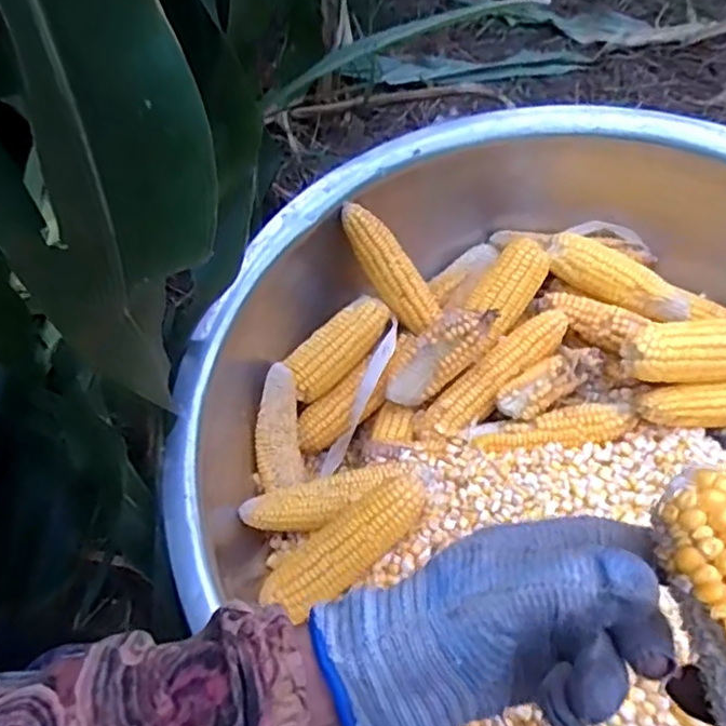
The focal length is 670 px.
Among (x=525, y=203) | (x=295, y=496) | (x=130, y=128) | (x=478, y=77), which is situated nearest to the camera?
(x=130, y=128)

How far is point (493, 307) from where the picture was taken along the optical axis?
673mm

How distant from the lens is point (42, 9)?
22.4 cm

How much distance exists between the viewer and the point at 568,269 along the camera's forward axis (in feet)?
2.252

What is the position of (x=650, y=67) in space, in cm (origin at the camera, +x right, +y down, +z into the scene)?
(45.3, -46.6, 106.6)

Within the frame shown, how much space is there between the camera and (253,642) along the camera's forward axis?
0.845 feet

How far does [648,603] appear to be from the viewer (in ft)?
0.754

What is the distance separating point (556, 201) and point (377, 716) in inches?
25.93

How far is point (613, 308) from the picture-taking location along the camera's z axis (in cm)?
66.8

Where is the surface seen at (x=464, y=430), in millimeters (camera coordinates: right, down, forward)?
(96, 64, 646)

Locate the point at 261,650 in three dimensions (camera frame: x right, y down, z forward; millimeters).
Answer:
(-38, 108, 253)

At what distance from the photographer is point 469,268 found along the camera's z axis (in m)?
0.746

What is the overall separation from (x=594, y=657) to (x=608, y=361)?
1.493 ft

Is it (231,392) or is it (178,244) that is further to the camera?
(231,392)

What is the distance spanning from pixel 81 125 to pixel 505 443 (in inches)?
18.49

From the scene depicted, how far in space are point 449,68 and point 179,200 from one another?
0.845 m

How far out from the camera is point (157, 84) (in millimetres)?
270

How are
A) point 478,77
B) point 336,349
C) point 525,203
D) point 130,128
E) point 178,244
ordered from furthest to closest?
point 478,77 → point 525,203 → point 336,349 → point 178,244 → point 130,128

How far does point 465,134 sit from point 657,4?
0.736 meters

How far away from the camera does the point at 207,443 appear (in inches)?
26.75

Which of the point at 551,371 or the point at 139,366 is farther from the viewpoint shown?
the point at 551,371

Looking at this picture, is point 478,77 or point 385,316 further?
point 478,77

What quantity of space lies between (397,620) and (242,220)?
1.236 feet
